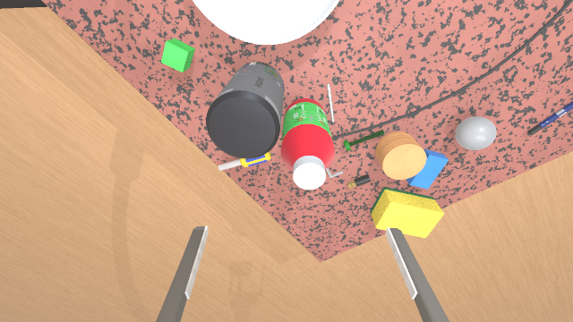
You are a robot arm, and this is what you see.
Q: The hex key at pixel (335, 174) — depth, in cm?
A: ~39.5 centimetres
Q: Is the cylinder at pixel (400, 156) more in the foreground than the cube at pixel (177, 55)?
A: no
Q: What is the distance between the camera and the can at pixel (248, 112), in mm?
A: ~220 millimetres
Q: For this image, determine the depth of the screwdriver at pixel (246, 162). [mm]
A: ~368 millimetres
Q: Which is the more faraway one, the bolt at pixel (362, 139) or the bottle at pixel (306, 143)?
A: the bolt
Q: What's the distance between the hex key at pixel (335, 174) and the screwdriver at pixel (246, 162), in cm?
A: ~13.4 centimetres
